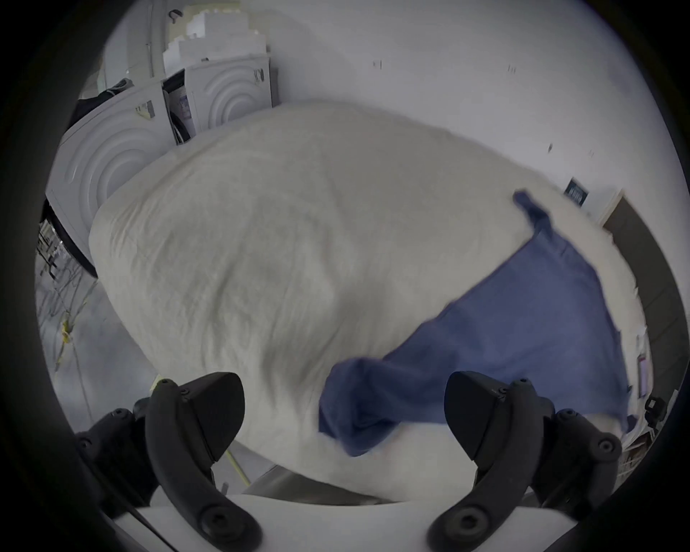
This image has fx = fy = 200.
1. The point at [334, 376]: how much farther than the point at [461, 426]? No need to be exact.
roughly 10 cm
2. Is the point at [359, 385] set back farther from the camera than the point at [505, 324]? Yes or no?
no
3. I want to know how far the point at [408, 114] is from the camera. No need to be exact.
roughly 81 cm
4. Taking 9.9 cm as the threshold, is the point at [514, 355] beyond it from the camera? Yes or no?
yes
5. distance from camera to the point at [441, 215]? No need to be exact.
roughly 29 cm
